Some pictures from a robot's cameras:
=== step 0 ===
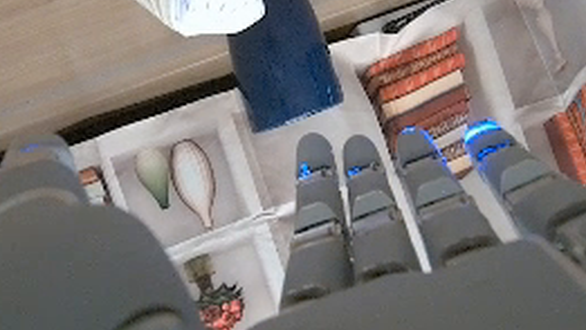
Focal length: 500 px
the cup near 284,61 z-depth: 39 cm.
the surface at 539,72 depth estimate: 70 cm.
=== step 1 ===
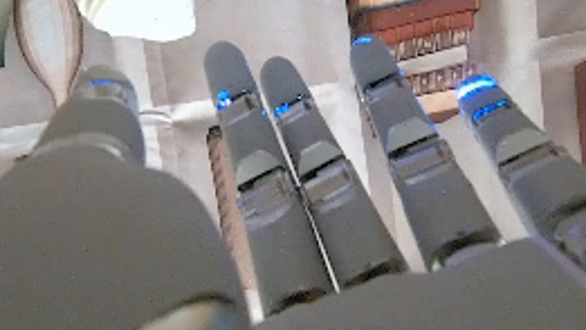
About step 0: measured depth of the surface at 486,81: 75 cm.
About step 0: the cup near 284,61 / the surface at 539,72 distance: 46 cm.
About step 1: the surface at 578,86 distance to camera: 50 cm.
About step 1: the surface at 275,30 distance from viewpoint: 47 cm.
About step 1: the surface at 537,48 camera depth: 51 cm.
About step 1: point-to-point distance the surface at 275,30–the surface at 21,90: 25 cm.
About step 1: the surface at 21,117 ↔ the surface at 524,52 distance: 50 cm.
